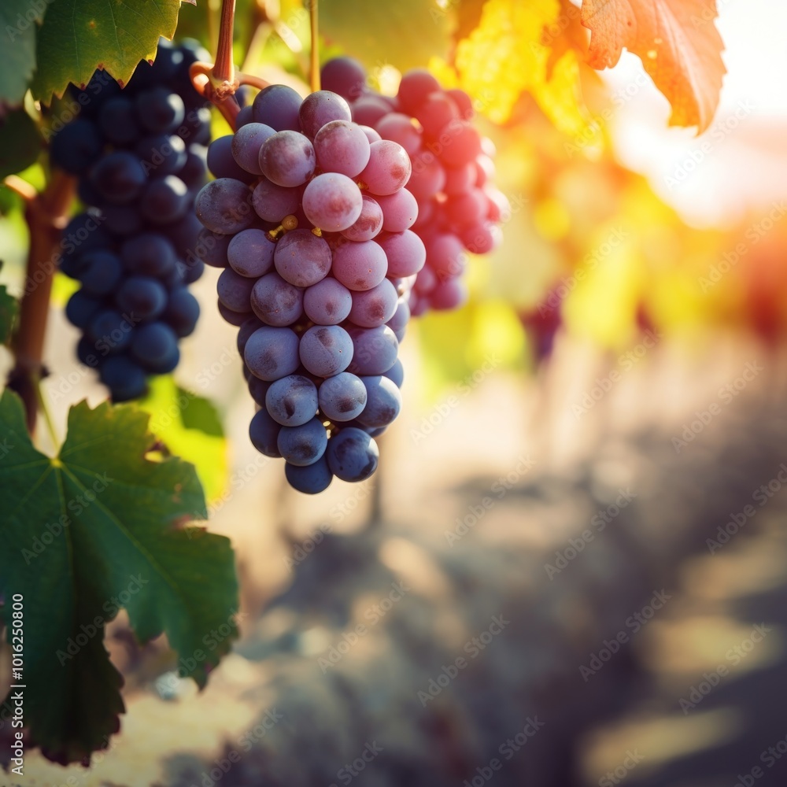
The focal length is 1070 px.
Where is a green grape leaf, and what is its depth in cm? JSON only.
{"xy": [190, 430], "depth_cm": 50.4}
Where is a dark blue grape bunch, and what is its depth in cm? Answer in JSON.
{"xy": [312, 277], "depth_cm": 34.3}
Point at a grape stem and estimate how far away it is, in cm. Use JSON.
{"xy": [38, 285], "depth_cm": 44.1}
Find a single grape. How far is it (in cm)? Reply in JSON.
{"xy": [332, 201], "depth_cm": 33.2}
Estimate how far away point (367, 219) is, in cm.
34.3
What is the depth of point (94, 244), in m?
0.431
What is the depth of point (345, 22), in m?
0.443
